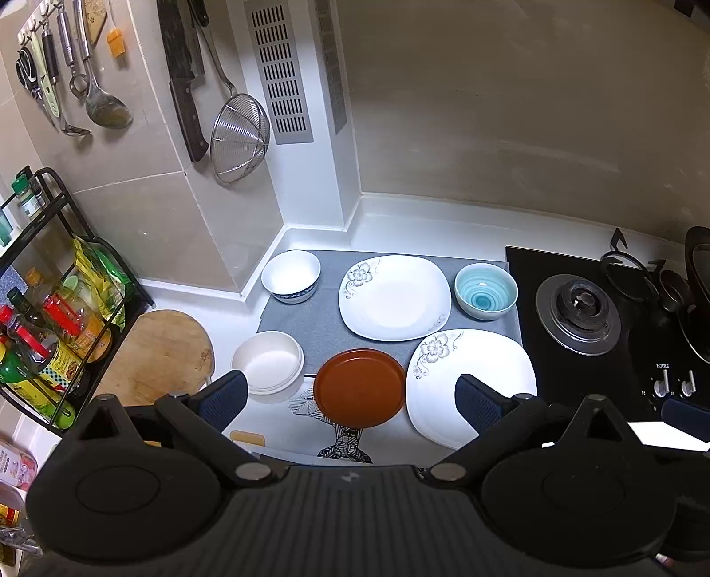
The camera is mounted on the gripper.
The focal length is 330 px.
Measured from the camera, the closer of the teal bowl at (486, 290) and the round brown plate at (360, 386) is the round brown plate.
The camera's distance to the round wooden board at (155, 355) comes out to 60.3 cm.
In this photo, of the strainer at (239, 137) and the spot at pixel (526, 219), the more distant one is the spot at pixel (526, 219).
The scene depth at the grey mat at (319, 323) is 62.6 cm.
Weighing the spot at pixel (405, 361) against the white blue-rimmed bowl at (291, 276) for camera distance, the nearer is the spot at pixel (405, 361).
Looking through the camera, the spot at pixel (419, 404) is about 48.8 cm away.
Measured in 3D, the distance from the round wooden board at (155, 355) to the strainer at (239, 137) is 46.4 cm.
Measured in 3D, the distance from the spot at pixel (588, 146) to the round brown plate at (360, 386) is 70.2 cm.
